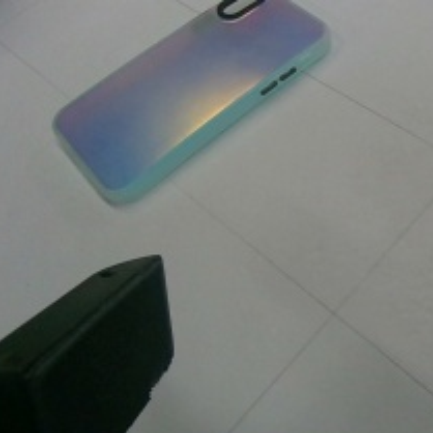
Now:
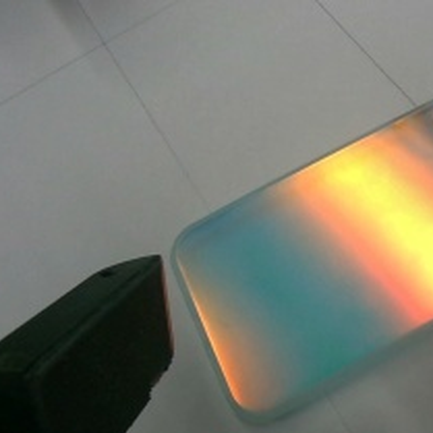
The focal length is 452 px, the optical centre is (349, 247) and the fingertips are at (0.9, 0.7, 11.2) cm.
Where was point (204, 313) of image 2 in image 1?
[78, 153]
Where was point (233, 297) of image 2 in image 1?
[95, 136]
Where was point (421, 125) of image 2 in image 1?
[206, 20]
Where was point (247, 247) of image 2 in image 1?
[101, 108]
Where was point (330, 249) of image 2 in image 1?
[155, 95]
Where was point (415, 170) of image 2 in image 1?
[203, 43]
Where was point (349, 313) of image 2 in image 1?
[170, 124]
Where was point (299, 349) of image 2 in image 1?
[142, 150]
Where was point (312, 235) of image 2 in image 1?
[143, 92]
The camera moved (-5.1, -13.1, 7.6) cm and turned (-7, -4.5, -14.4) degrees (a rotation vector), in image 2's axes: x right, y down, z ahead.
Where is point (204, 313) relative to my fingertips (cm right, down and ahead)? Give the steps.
In image 1: (78, 153)
Lens distortion: small
With the camera's turn undone = (78, 153) rotated by (7, 4.5, 14.4) degrees = (152, 38)
Shift in y = 38 - 313 = -275 px
Pixels from centre = 38 - 247 = -209 px
Depth = (focal length * move down - pixels from centre * move ahead) / shift = (452 * (-13.1) - (-209) * 7.6) / (-275) = (-5921.2 - (-1588.4)) / (-275) = -4332.8 / (-275) = 15.8 cm
Right of the camera = (x - centre x) * depth / focal length = (204 - 349) * 15.8 / 452 = -5.1 cm
Down from the camera = (y - centre y) * depth / focal length = (313 - 247) * 15.8 / 452 = 2.3 cm
From the fingertips = (right, down, depth) - fingertips = (-5.1, 2.3, 15.8) - (0.9, 0.7, 11.2) = (-6.0, 1.6, 4.6) cm
Is that point where the fingertips would close? no
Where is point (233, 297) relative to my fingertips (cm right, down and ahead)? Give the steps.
In image 1: (95, 136)
Lens distortion: small
With the camera's turn undone = (95, 136) rotated by (7, 4.5, 14.4) degrees = (171, 24)
Shift in y = 24 - 297 = -273 px
Pixels from centre = 24 - 247 = -223 px
Depth = (focal length * move down - pixels from centre * move ahead) / shift = (452 * (-13.1) - (-223) * 7.6) / (-273) = (-5921.2 - (-1694.8)) / (-273) = -4226.4 / (-273) = 15.5 cm
Right of the camera = (x - centre x) * depth / focal length = (233 - 349) * 15.5 / 452 = -4.0 cm
Down from the camera = (y - centre y) * depth / focal length = (297 - 247) * 15.5 / 452 = 1.7 cm
From the fingertips = (right, down, depth) - fingertips = (-4.0, 1.7, 15.5) - (0.9, 0.7, 11.2) = (-4.9, 1.0, 4.3) cm
Is that point where the fingertips would close? no
